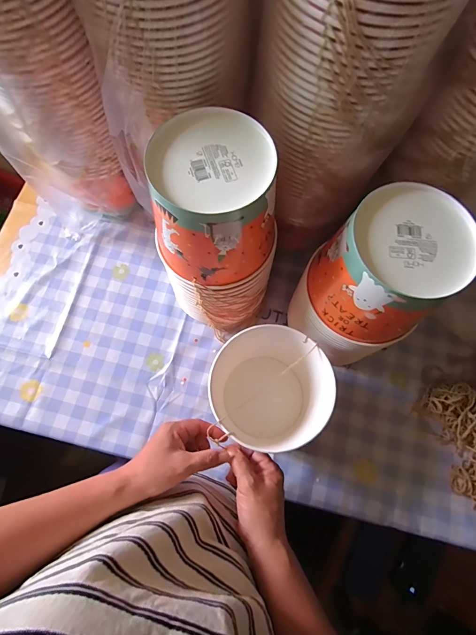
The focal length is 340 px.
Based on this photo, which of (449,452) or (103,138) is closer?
(103,138)

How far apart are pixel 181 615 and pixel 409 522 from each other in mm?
436

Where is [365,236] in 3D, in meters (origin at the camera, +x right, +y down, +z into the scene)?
(0.130, -0.082, 0.342)

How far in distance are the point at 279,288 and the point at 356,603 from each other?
2.359ft

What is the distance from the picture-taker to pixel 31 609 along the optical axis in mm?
201

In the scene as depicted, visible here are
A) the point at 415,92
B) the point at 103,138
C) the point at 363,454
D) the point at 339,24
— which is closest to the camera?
the point at 339,24

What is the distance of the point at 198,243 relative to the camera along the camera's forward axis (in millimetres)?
357

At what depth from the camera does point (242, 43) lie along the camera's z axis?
379 millimetres

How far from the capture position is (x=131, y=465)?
0.387m

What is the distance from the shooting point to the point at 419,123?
35.8 cm

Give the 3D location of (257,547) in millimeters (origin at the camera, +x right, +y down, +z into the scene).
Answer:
(22, 250, 365)

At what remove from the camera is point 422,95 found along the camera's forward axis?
1.064ft

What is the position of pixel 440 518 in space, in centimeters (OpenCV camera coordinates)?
(31.8, 31.5, 52.7)

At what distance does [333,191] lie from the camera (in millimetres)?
440

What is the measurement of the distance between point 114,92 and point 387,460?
64.3 cm

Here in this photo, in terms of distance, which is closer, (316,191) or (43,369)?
(316,191)

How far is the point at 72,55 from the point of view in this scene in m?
0.385

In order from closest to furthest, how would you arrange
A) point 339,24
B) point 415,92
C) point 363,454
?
point 339,24, point 415,92, point 363,454

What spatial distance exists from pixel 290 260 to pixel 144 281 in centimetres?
28.4

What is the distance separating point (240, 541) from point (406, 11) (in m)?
0.525

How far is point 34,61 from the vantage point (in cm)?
36.6

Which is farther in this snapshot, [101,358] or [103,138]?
[101,358]

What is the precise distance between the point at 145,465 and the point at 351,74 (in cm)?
44.1
